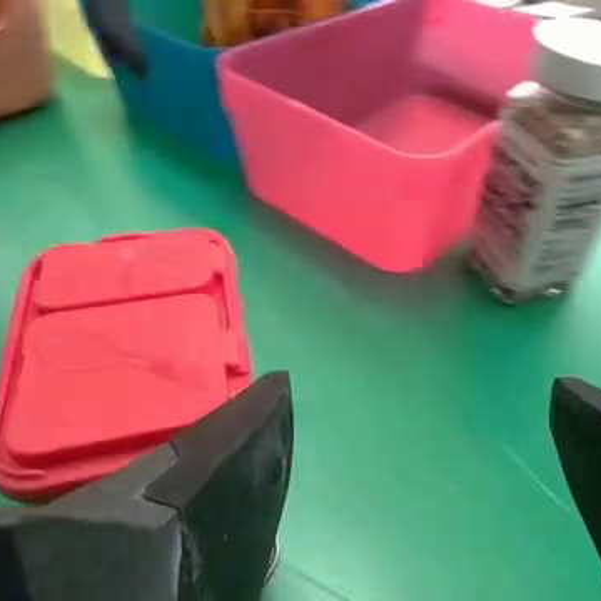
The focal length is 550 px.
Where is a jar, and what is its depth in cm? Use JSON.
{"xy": [563, 159], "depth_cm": 19.2}
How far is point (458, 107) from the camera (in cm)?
37.4
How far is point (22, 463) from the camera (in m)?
0.09
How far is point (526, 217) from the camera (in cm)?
21.2
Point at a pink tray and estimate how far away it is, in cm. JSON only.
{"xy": [369, 151], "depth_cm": 20.6}
